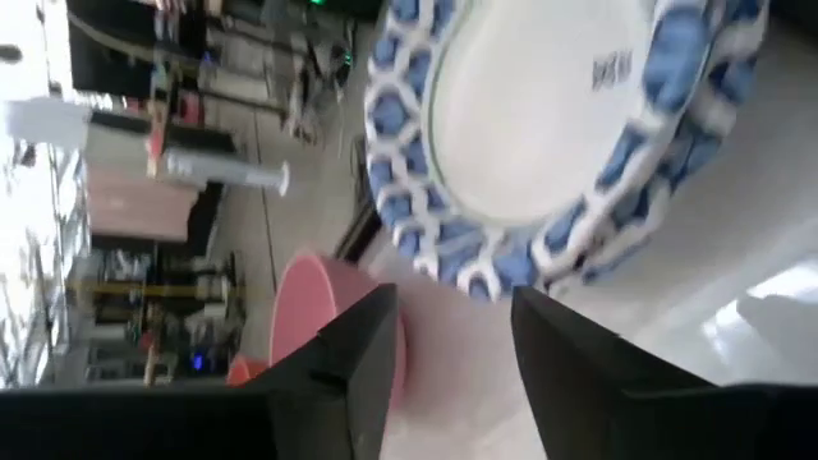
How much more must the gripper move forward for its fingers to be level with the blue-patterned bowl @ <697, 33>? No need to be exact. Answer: about 2 centimeters
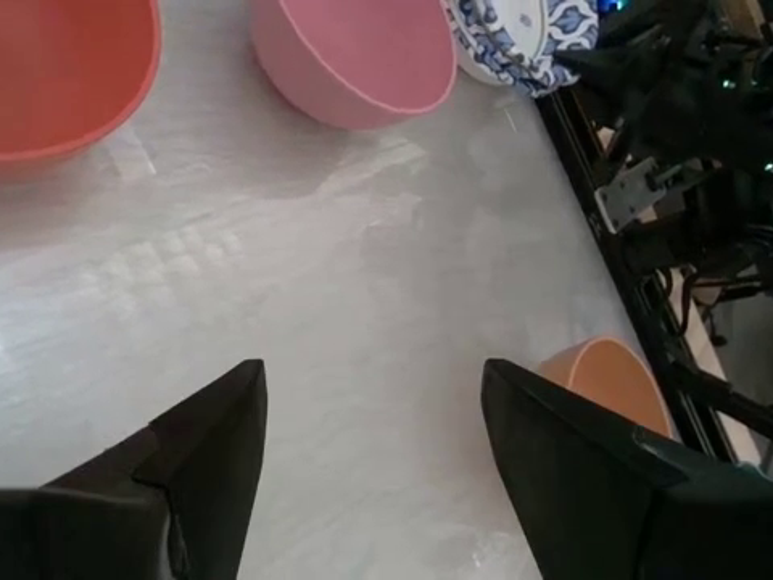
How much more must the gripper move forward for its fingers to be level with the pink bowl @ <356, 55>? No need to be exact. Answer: about 35 centimeters
